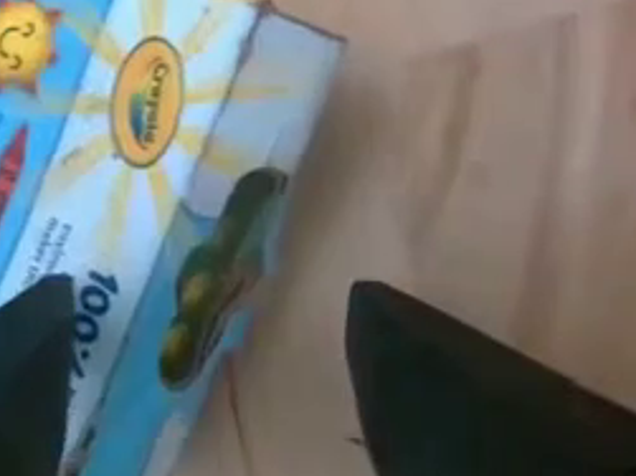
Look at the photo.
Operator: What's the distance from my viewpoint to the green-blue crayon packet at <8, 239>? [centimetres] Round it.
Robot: ~10 centimetres
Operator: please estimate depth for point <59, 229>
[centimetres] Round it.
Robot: ~10 centimetres
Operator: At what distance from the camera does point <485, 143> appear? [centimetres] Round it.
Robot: ~12 centimetres
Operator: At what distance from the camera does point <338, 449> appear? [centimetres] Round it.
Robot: ~12 centimetres
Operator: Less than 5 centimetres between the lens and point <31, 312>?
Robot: nope
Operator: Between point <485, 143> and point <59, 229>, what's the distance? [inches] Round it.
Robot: ~2 inches
